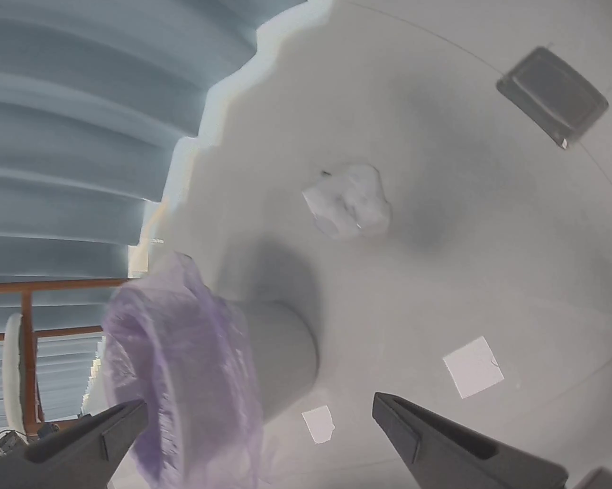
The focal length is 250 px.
lens-to-pixel 376,355 distance (centimetres): 29
lens-to-pixel 398,289 distance (centimetres): 30
pixel 284,439 depth estimate (centimetres): 34
pixel 358,85 camera range (centimetres): 36
